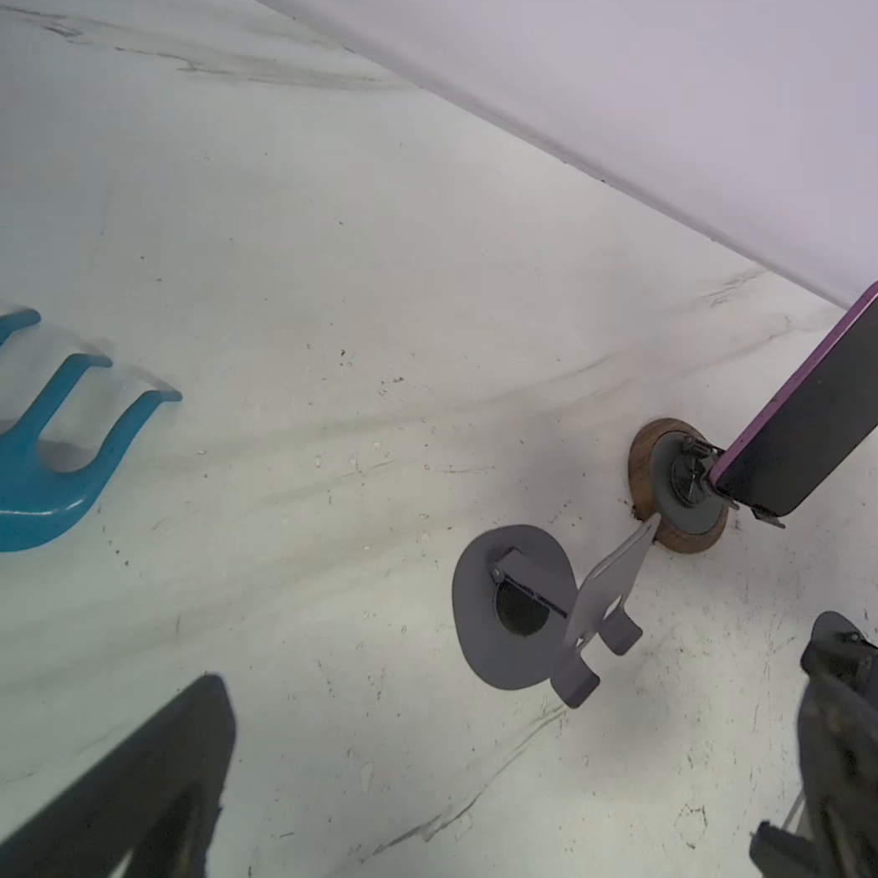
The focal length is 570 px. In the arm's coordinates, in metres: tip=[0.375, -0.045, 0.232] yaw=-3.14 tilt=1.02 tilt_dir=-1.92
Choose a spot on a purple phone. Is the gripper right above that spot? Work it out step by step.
Purple phone: pixel (838, 407)
Where the gripper would land: (301, 695)
Error right in the image ≈ 0.252 m
Error up in the image ≈ 0.138 m
Image right, in the arm's axes = (cos(yaw), sin(yaw)) = (cos(-3.14), sin(-3.14)) = (-1.000, -0.002)
Image up, in the arm's axes = (-sin(yaw), cos(yaw)) = (0.002, -1.000)
Move = error right * image right + error up * image up = 0.252 * (-1.000, -0.002) + 0.138 * (0.002, -1.000) = (-0.252, -0.139) m
Goal = tip + move = (0.375, -0.045) + (-0.252, -0.139) = (0.123, -0.184) m
Distance to move = sqrt((-0.252)^2 + (-0.139)^2) = 0.288 m
Lined up (within 0.02 m)? 0.288 >= 0.02, so no
